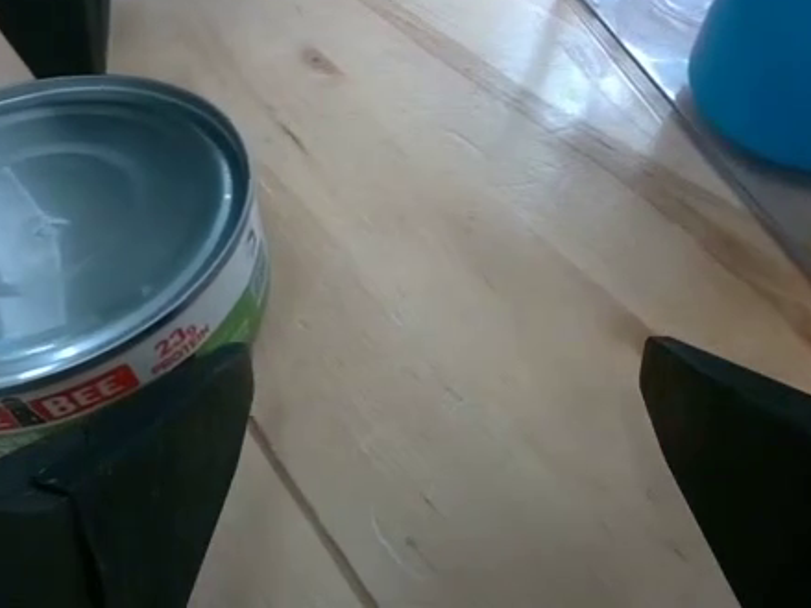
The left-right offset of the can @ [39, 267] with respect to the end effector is 8cm left.
